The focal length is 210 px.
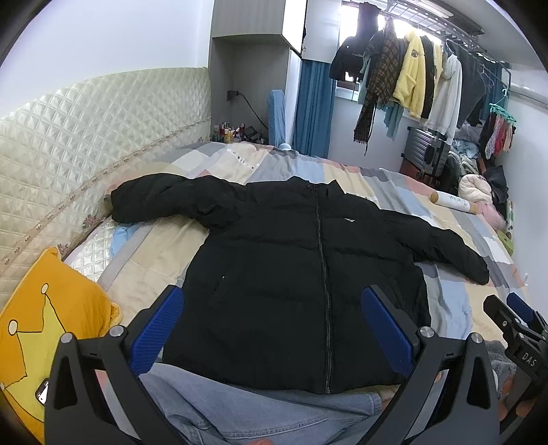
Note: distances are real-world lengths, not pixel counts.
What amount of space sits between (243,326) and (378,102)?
1.721 meters

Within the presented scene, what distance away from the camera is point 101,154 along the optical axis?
0.530 metres

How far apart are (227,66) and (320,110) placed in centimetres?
116.5

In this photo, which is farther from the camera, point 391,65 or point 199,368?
point 391,65

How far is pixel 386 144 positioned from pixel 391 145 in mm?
60

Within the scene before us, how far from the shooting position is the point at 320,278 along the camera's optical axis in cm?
41.9

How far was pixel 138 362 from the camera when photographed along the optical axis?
58 mm

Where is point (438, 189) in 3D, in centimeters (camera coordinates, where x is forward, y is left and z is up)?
(166.9, -173.9, 37.3)

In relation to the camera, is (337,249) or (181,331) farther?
(337,249)

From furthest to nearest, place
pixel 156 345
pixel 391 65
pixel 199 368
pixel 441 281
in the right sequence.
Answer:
pixel 391 65 > pixel 441 281 > pixel 199 368 > pixel 156 345

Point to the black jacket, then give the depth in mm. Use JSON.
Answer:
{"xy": [308, 274], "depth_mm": 425}

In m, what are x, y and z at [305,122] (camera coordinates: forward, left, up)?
(2.086, -0.370, 1.124)

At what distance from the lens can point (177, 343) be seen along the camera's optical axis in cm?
28.4

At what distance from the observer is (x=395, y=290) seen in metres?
0.410

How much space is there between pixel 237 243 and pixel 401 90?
4.685 ft

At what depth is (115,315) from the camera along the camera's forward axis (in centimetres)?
33.3

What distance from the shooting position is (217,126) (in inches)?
54.19

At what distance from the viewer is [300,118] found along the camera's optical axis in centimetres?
207.6
